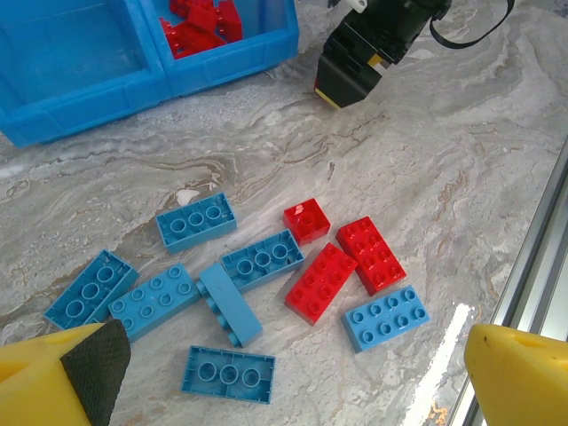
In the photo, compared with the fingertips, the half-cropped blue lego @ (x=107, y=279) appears higher.
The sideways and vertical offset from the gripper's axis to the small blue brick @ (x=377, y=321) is 0.068 metres right and 0.126 metres down.
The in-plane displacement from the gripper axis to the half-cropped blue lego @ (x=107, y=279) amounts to 0.151 metres left and 0.098 metres down.
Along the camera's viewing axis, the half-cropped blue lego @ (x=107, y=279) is 0.282 metres out.
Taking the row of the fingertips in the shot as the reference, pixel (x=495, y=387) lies below it.
